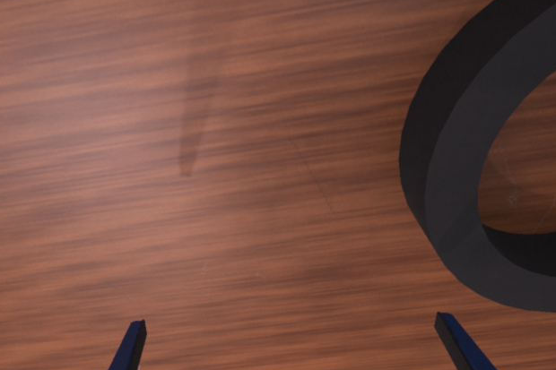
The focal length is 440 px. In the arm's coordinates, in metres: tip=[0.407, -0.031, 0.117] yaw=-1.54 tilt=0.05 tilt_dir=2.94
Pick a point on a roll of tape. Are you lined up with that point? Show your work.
Roll of tape: at (471, 123)
Going straight down, the gripper lands at: (280, 235)
Gap right in the image ~ 0.047 m
Gap up in the image ~ 0.051 m
Image right, in the arm's axes = (cos(yaw), sin(yaw)) = (cos(-1.54), sin(-1.54)) = (0.031, -1.000)
Image up, in the arm's axes = (-sin(yaw), cos(yaw)) = (1.000, 0.031)
Move = gap right * image right + gap up * image up = 0.047 * (0.031, -1.000) + 0.051 * (1.000, 0.031) = (0.052, -0.045) m
Target = tip + move = (0.407, -0.031) + (0.052, -0.045) = (0.459, -0.076) m
Length of the move = sqrt(0.052**2 + (-0.045)**2) = 0.069 m
Lined up (within 0.02 m)? 0.069 >= 0.02, so no
